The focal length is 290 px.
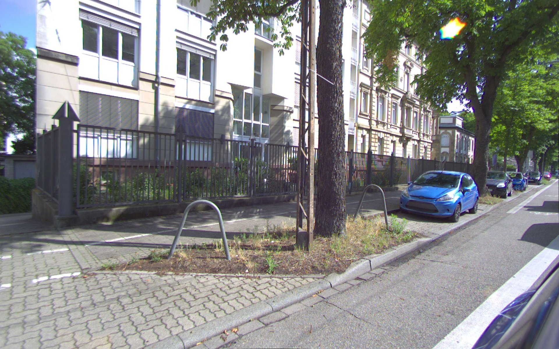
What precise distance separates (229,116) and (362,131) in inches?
559

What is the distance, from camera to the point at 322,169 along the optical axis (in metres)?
5.36

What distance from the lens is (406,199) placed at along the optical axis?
359 inches

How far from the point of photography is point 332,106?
520 centimetres

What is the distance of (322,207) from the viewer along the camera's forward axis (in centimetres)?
539

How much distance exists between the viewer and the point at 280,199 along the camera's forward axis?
1015 cm

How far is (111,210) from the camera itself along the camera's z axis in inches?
251

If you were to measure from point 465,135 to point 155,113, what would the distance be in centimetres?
5354

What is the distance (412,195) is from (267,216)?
15.6ft

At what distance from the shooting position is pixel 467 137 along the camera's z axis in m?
51.9

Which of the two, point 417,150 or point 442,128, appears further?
point 442,128

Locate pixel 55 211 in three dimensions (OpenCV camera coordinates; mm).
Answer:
(-4563, 811, 5975)

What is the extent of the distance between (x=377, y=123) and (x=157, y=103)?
2074 centimetres

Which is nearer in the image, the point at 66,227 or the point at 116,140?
the point at 66,227

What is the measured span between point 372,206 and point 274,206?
3518 mm

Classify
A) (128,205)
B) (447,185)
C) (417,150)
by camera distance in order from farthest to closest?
1. (417,150)
2. (447,185)
3. (128,205)

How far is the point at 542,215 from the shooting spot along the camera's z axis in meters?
9.71

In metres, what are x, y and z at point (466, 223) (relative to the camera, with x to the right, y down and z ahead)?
(5.60, 1.49, 8.47)

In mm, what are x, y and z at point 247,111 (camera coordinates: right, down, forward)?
(-2021, -4111, 20644)

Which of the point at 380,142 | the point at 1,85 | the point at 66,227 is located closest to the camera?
the point at 66,227

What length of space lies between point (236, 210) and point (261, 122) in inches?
417

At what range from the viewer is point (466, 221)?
8701mm

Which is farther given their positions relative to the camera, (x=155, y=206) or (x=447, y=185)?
(x=447, y=185)
